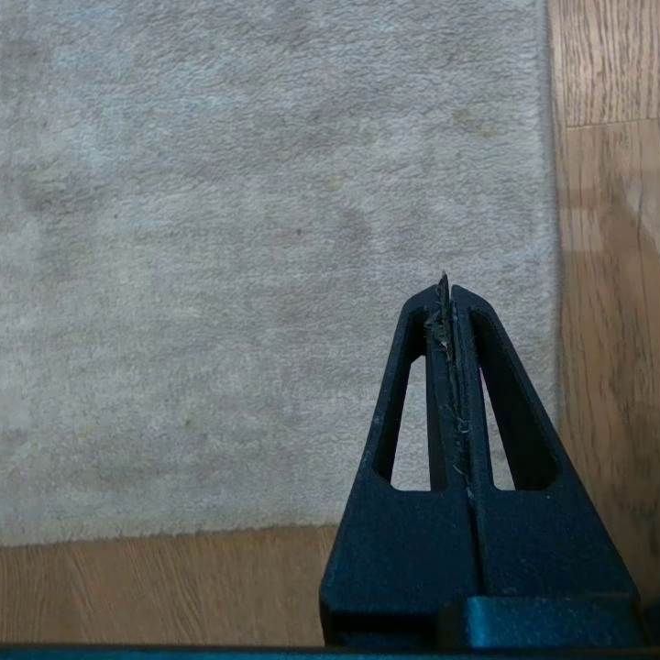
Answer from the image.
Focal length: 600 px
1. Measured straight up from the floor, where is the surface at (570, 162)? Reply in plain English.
Relative to the floor, the height of the surface at (570, 162) is 0.000m.
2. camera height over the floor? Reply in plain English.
The camera is 0.537m above the floor.
